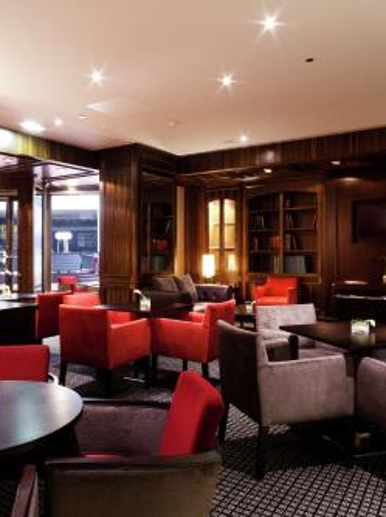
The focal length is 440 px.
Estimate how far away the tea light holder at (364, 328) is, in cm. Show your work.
Edge pixels: (350, 327), (375, 326)
Real span ≈ 19.3 cm
Span in the image = √((375 - 350)² + (327 - 326)²) = 25 px
Distance = focal length × real span / span in the image = 440 × 19.3 / 25 = 339.7 cm
